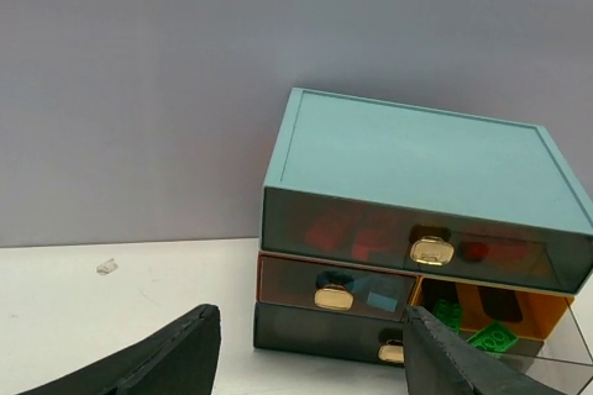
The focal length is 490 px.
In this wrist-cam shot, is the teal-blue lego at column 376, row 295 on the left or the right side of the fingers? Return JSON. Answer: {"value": "right"}
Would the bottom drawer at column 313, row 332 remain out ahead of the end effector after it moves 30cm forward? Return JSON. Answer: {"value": false}
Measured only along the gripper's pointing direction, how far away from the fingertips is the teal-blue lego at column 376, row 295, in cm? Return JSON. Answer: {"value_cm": 21.5}
